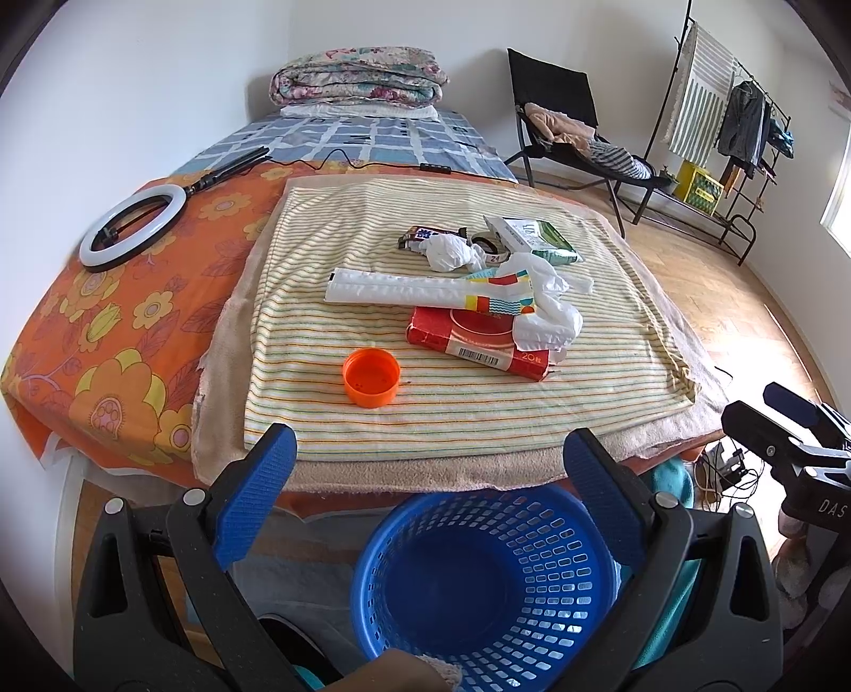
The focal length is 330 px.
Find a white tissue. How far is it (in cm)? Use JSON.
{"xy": [447, 250], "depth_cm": 36.2}
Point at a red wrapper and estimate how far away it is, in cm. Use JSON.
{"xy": [477, 337], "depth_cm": 29.3}
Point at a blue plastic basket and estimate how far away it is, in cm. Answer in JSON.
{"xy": [498, 585], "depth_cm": 39.2}
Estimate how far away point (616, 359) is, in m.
0.333
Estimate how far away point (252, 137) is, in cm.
84.6
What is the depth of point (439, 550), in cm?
42.3
